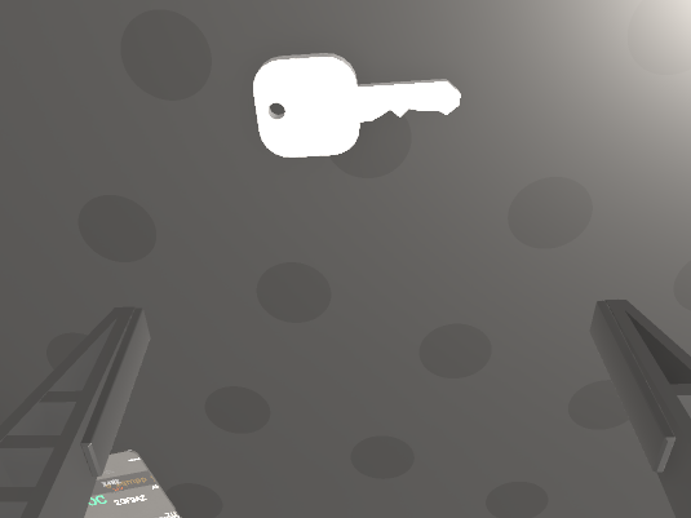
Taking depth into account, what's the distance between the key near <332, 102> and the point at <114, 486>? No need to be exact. approximately 6 inches
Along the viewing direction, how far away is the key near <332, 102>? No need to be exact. approximately 6 inches
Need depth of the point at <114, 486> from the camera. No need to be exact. approximately 9 inches
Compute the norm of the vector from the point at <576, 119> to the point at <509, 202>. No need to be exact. approximately 1 inch
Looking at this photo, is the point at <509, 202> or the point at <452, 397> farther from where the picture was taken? the point at <452, 397>
